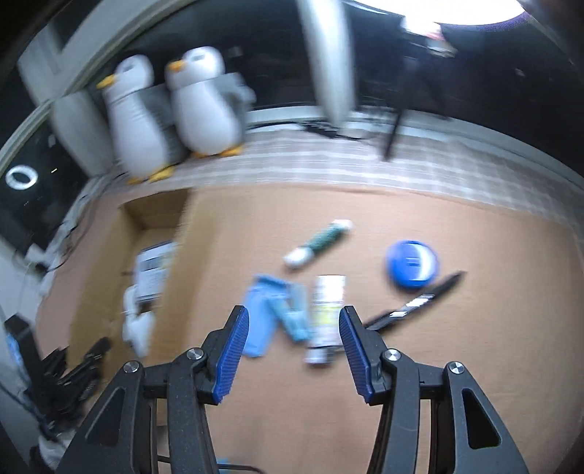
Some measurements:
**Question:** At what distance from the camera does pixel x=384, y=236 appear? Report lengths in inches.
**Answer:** 8.9 inches

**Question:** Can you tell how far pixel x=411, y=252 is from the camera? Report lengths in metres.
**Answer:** 0.198 metres

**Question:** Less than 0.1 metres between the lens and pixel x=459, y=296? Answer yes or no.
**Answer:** no

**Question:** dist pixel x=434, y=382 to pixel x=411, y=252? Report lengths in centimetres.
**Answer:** 15.8 centimetres

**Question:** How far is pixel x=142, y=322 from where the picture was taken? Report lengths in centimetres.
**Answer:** 20.0 centimetres

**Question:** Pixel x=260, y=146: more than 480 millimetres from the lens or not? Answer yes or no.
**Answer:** no

